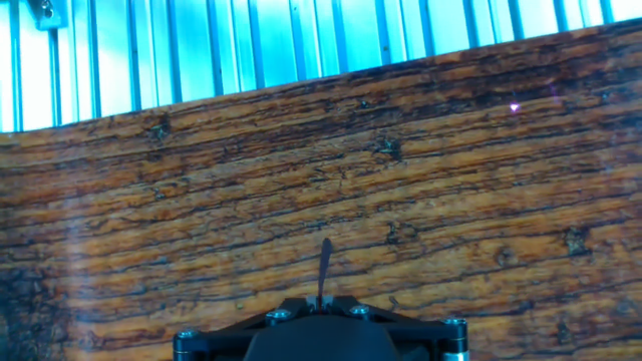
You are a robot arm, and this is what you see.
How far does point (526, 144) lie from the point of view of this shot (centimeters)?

It's 39.9 cm away.

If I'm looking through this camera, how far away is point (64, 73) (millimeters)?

I'd say 442 mm.

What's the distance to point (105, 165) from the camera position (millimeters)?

Its depth is about 425 mm.

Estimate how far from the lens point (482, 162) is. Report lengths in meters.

It's 0.400 m away.

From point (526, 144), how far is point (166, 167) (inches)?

Somewhere around 12.8 in.

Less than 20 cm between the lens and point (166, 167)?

No.

